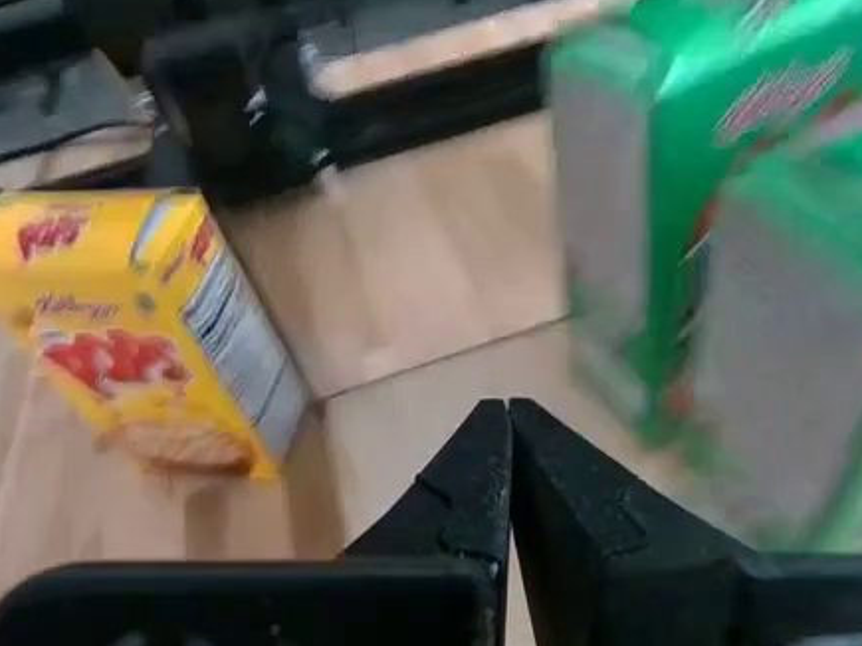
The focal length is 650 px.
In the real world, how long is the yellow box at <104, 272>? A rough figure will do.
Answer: Probably 133 mm.
